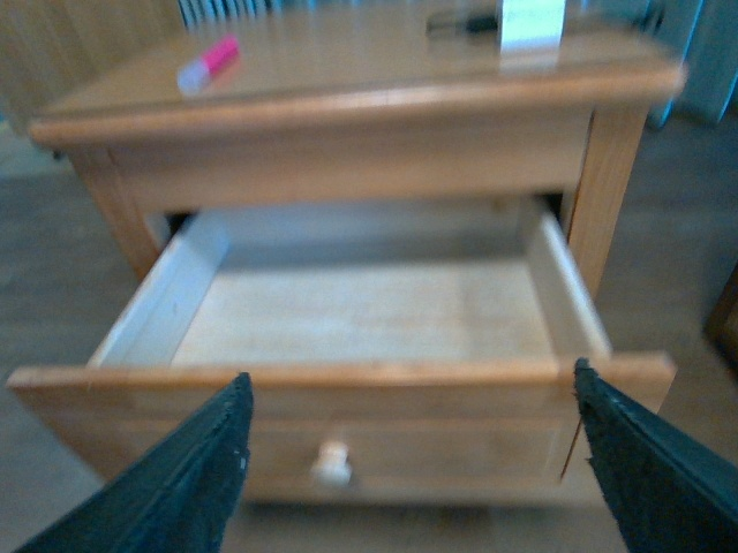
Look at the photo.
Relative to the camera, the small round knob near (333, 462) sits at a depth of 28.3 centimetres.
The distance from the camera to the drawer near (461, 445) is 27.5 centimetres.
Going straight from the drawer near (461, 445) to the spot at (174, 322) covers 27.4 centimetres.
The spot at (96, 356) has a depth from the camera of 31.8 centimetres.
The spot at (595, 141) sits 34.6 centimetres from the camera.
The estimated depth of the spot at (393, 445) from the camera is 28.0 centimetres.
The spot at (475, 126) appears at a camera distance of 33.9 centimetres.
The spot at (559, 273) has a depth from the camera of 37.2 centimetres.
